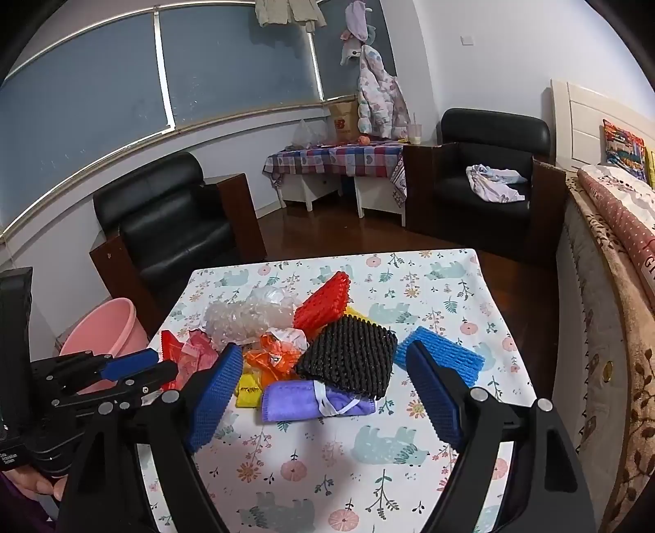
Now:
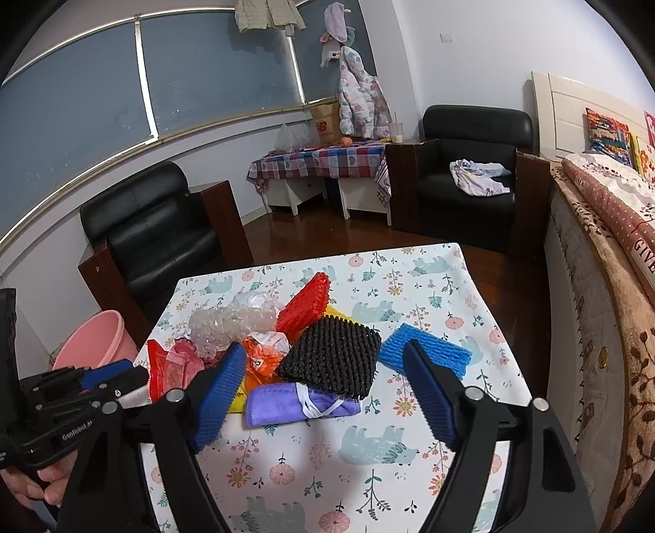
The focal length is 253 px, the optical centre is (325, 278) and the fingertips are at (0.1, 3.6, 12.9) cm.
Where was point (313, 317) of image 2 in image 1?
[333, 316]
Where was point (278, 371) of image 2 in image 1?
[297, 368]
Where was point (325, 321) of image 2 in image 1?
[344, 320]
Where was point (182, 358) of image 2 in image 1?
[197, 350]
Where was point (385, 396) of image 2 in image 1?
[399, 397]
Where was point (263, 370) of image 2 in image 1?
[281, 366]
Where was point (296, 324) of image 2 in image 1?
[315, 322]
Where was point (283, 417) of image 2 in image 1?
[299, 413]
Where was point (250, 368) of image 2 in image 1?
[268, 364]
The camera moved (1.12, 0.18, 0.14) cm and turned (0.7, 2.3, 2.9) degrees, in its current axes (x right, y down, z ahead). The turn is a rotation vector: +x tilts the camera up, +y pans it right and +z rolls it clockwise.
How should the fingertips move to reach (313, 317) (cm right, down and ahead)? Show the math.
Match in image 1: (333, 316)
Lens distortion: small
Corrected for the turn = (333, 316) rotated by (-0.7, -2.3, -2.9) degrees = (325, 319)
Disparity in x = 325 - 313 = 12 px
Pixels from centre = 325 - 325 = 0 px
Depth = (focal length × move right - pixels from centre × move ahead) / disparity = (253 × 1.12 - 0 × 0.14) / 12 = (283.36 - 0) / 12 = 283.36 / 12 = 23.6 cm
Right of the camera = (x - centre x) × depth / focal length = (313 - 325) × 23.6 / 253 = -1.1 cm
Down from the camera = (y - centre y) × depth / focal length = (317 - 278) × 23.6 / 253 = 3.6 cm
Offset = (right, down, depth) - fingertips = (-1.1, 3.6, 23.6) - (0.1, 3.6, 12.9) = (-1.2, 0.0, 10.7) cm
Between the fingers? no
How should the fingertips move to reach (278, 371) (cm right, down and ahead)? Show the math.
Match in image 1: (297, 368)
Lens distortion: too large to triangulate
Depth by eye ≈ 20.2 cm
Right of the camera ≈ -4.0 cm
Down from the camera ≈ 7.9 cm
Offset = (right, down, depth) - fingertips = (-4.0, 7.9, 20.2) - (0.1, 3.6, 12.9) = (-4.1, 4.3, 7.3) cm
Between the fingers? no
